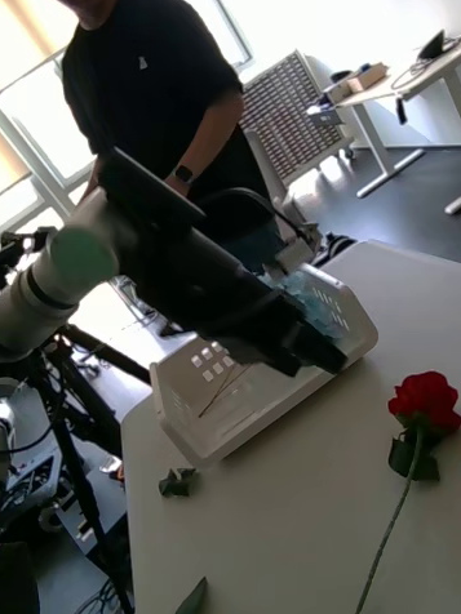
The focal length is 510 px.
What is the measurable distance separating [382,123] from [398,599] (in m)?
3.948

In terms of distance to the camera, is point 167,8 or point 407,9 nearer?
point 167,8

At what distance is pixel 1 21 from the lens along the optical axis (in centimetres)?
403.5

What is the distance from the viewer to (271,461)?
752 millimetres

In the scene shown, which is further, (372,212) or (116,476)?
(372,212)

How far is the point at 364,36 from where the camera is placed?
11.074 feet

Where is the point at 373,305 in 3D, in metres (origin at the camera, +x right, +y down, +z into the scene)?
(0.267, -0.003, 0.936)

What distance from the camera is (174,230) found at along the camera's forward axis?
445 millimetres

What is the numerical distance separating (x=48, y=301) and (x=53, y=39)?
4.446 m

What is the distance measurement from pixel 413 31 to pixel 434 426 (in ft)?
10.034

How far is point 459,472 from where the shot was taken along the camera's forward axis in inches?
21.69

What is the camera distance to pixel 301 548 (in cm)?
59.4

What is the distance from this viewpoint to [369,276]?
1029 mm

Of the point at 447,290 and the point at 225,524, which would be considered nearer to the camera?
the point at 225,524

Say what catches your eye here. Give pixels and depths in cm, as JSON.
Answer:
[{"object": "rose", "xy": [425, 399], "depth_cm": 59.6}]

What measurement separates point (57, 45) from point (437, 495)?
4.604m

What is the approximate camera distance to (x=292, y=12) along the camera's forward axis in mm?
3951

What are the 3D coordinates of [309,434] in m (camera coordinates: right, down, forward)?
(0.117, 0.190, 0.752)
